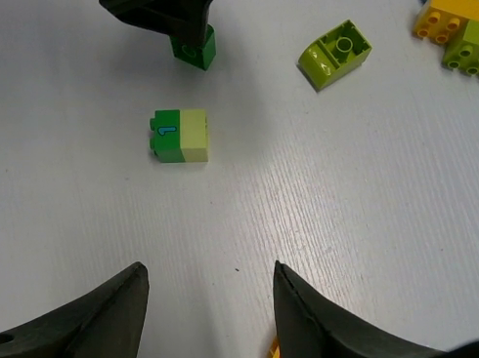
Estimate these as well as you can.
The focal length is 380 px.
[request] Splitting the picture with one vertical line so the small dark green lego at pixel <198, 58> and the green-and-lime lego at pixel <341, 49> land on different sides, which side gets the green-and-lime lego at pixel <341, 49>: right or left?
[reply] Right
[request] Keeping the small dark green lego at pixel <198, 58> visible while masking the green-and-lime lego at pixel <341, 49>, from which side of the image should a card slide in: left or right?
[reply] Right
